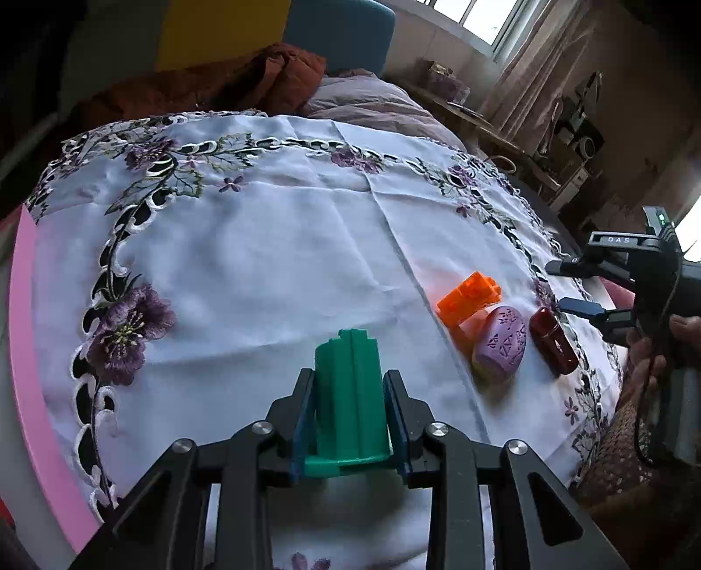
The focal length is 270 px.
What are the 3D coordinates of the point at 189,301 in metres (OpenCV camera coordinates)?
(-0.087, -0.003, 0.130)

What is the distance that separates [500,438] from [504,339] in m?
0.07

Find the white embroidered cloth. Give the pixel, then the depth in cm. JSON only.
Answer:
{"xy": [263, 272], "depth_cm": 15.7}

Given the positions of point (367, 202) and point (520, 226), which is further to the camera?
point (520, 226)

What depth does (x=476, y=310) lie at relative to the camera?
0.18 metres

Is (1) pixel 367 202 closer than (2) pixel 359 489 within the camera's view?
No

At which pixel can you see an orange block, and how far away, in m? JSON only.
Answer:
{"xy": [469, 298], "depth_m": 0.173}

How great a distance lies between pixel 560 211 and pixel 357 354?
2507mm

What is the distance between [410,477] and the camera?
62 mm

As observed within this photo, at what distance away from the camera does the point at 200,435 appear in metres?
0.10

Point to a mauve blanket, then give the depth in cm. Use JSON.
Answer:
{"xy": [373, 101], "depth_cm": 45.3}

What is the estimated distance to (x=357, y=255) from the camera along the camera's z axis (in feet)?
0.63

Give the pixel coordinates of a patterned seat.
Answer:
(622, 456)

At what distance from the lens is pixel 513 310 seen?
185 mm

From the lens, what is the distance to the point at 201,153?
20.4 centimetres

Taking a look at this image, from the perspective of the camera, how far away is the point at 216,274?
0.14 m

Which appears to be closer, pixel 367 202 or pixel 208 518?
pixel 208 518

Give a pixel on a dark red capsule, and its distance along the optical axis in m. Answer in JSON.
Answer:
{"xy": [553, 347], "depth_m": 0.199}

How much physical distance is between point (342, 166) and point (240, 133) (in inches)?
5.05

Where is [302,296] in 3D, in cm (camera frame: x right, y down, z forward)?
(-2.7, -0.6, 15.7)

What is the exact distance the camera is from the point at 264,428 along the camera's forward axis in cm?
7.2

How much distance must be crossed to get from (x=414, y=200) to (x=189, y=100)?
1.578ft
